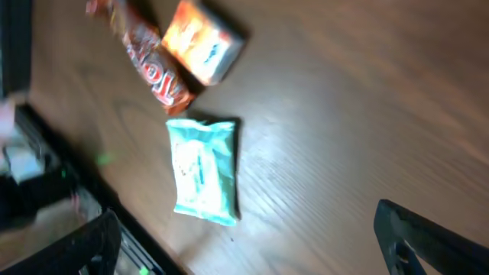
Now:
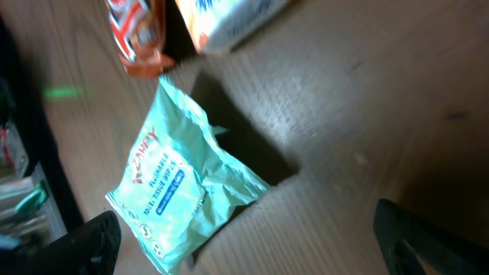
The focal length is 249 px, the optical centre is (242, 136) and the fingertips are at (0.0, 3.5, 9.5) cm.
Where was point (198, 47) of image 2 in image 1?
[208, 83]
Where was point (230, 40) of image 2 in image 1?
[219, 76]
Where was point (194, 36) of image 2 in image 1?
[205, 79]
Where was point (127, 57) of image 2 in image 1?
[167, 104]
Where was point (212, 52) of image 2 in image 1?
[212, 84]
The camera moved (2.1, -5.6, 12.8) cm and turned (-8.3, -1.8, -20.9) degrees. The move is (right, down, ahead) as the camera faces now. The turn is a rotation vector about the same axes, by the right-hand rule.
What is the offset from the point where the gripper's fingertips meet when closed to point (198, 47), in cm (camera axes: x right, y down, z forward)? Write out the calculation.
In image 1: (208, 83)
Lens distortion: small
Without the rotation = (208, 83) rotated by (8.3, 1.8, 20.9) degrees = (243, 37)
Disparity in x = 243 - 198 = 45 px
Pixels from centre = 243 - 242 = 1 px
Depth = (focal length * move right - pixels from centre * move ahead) / disparity = (249 * 2.1 - 1 * 12.8) / 45 = (522.9 - 12.8) / 45 = 510.1 / 45 = 11.3 cm
Right of the camera = (x - centre x) * depth / focal length = (198 - 242) * 11.3 / 249 = -2.0 cm
Down from the camera = (y - centre y) * depth / focal length = (47 - 136) * 11.3 / 249 = -4.0 cm
Offset = (right, down, depth) - fingertips = (-2.0, -4.0, 11.3) - (0.0, 3.5, 9.5) = (-2.0, -7.5, 1.8) cm
Between the fingers? no
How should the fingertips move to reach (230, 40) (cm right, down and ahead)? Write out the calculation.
In image 1: (219, 76)
Lens distortion: small, but there's too little parallax to triangulate reliably
Estimated depth ≈ 11.7 cm
Right of the camera = (x - centre x) * depth / focal length = (230 - 242) * 11.7 / 249 = -0.6 cm
Down from the camera = (y - centre y) * depth / focal length = (40 - 136) * 11.7 / 249 = -4.5 cm
Offset = (right, down, depth) - fingertips = (-0.6, -4.5, 11.7) - (0.0, 3.5, 9.5) = (-0.6, -8.0, 2.2) cm
Between the fingers? no
